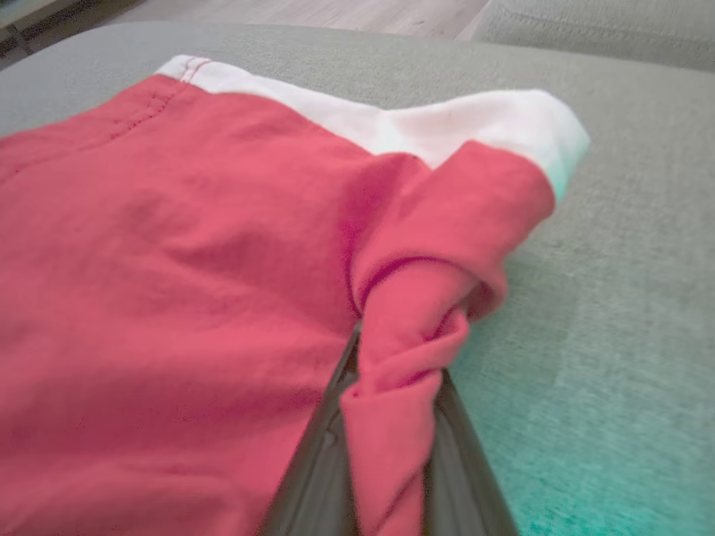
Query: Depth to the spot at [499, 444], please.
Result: 0.086 meters
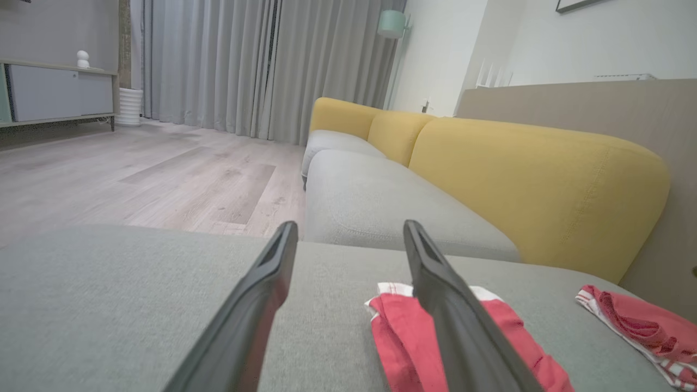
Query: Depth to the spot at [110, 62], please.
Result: 2.394 meters
